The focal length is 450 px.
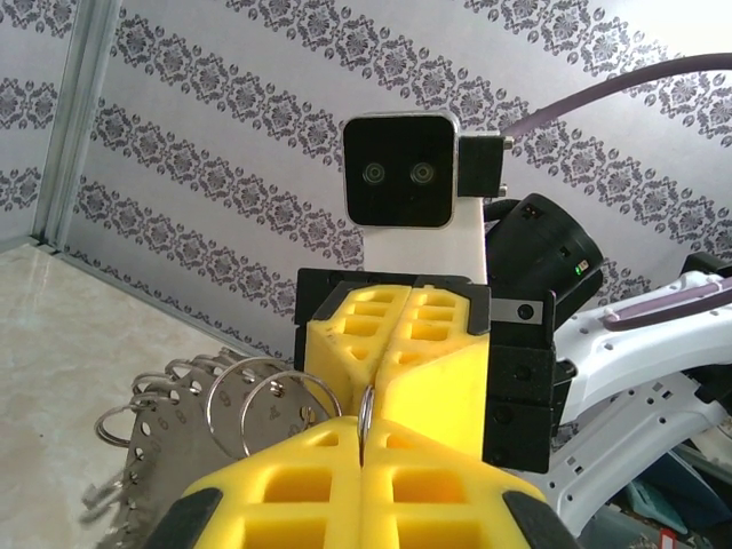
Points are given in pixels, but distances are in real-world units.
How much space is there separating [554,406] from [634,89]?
20.08 inches

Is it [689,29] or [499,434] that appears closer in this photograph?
[499,434]

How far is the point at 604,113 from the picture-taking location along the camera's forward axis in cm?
60.8

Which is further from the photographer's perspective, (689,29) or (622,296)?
(622,296)

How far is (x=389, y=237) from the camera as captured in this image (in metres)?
0.189

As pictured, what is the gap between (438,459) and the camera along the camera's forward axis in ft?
0.242

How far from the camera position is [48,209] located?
0.742m

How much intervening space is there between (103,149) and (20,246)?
0.644 feet

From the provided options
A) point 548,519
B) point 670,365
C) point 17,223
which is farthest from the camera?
point 17,223

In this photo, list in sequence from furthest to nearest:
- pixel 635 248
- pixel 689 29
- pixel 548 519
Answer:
pixel 635 248 → pixel 689 29 → pixel 548 519

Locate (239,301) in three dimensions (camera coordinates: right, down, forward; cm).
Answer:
(-20.6, 4.0, 78.1)

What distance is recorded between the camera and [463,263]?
0.612ft

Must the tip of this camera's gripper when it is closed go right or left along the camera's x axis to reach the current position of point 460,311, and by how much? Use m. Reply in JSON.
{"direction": "right", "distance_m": 0.030}

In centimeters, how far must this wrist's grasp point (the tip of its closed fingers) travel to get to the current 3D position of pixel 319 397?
2.3

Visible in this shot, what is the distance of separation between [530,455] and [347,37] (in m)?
0.610

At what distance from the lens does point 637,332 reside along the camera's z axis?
1.114ft

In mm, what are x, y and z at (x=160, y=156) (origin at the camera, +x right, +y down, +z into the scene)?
(-316, -195, 715)

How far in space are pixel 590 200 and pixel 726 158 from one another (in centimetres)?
17.8

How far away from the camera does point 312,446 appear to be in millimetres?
78

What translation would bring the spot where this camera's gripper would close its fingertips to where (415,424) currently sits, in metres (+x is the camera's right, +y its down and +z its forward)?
(0.012, -0.001, 0.008)

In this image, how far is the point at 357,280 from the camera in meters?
0.177

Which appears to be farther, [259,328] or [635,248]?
[259,328]

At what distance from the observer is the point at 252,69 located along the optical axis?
65.2 cm

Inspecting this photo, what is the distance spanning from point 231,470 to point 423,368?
0.049 m

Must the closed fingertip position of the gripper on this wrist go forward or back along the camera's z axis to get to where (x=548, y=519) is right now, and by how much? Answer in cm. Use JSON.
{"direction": "back", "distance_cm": 3.6}

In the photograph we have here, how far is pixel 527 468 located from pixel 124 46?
77.1 centimetres

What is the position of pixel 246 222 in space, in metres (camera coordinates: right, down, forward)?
(-0.182, -0.091, 0.732)
